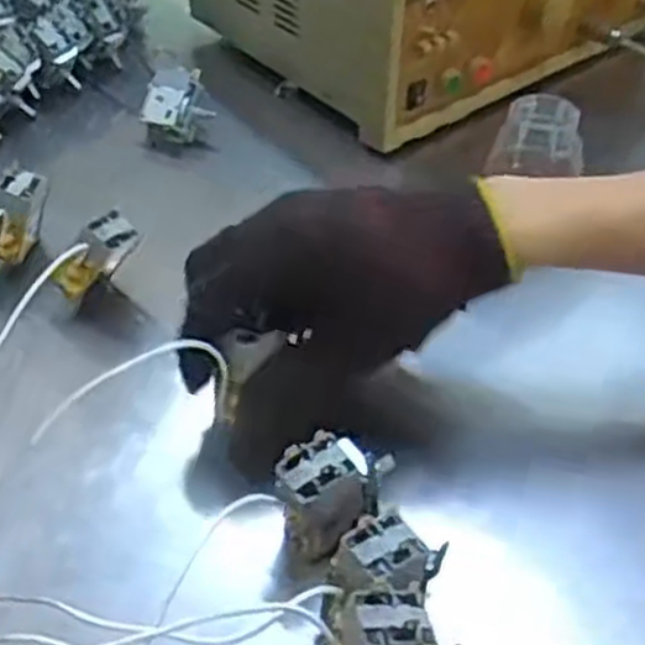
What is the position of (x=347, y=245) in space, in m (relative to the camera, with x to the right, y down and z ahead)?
(0.012, -0.038, 0.453)

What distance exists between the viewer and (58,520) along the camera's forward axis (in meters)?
0.442

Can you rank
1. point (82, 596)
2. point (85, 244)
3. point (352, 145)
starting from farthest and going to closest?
point (352, 145)
point (85, 244)
point (82, 596)

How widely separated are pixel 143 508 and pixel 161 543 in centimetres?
1.9

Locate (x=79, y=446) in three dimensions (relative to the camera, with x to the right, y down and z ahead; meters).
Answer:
(-0.121, 0.061, 0.458)

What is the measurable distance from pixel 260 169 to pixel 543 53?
0.243m

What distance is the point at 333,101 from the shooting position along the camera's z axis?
0.665 metres

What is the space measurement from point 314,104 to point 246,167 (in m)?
0.074

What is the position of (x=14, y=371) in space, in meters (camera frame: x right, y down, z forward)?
(-0.176, 0.028, 0.518)

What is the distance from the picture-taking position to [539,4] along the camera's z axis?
2.192 ft

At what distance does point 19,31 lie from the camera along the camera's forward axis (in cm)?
66.1

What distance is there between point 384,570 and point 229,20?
0.491 m

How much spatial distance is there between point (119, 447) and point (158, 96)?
289 mm

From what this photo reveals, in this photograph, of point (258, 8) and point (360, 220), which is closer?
point (360, 220)

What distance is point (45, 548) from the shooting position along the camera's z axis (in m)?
0.437

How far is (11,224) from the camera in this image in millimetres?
533

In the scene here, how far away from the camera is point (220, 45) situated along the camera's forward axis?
28.87 inches

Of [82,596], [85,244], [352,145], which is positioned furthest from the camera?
[352,145]

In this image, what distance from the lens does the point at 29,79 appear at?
660 millimetres

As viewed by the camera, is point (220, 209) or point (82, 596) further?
point (220, 209)

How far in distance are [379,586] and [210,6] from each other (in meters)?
0.518

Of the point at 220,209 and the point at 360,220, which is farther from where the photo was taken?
the point at 220,209

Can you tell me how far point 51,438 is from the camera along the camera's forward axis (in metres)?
0.453
